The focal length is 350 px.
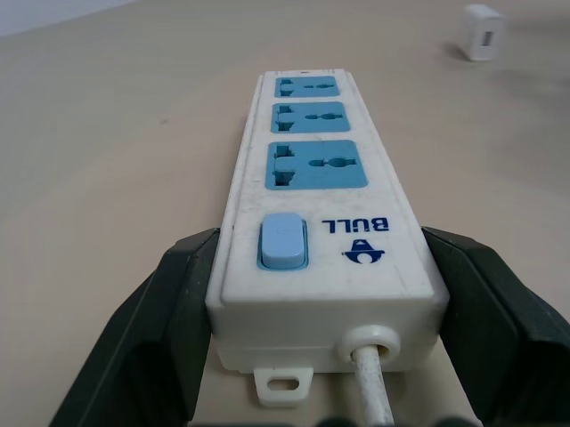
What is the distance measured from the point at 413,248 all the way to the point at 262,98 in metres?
0.117

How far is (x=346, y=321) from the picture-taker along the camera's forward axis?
8.2 cm

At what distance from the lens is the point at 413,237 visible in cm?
9.1

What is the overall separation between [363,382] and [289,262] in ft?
0.102

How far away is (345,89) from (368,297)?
0.130 metres

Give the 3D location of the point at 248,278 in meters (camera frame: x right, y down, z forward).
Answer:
(-0.008, 0.015, 0.082)

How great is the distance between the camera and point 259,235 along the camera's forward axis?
0.094m

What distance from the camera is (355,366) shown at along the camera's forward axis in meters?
0.082

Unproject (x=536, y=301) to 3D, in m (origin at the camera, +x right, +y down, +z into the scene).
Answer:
(0.045, 0.016, 0.063)

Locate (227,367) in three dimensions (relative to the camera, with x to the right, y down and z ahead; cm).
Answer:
(-1.6, 4.2, 9.5)

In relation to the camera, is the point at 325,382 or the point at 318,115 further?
the point at 318,115

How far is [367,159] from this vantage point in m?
0.124

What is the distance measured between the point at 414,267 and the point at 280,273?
0.032 meters

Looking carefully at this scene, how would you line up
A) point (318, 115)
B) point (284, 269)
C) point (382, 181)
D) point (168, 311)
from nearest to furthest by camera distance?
point (168, 311) < point (284, 269) < point (382, 181) < point (318, 115)

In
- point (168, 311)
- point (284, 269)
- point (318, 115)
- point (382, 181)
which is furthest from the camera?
point (318, 115)

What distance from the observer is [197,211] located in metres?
0.159

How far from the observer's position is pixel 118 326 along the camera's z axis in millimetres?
63

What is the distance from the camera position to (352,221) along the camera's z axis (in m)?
0.097

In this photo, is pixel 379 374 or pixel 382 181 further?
pixel 382 181

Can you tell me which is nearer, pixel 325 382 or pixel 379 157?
pixel 325 382

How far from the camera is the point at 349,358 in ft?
0.284

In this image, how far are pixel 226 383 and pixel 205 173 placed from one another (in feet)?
0.364

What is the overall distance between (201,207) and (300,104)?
66 millimetres
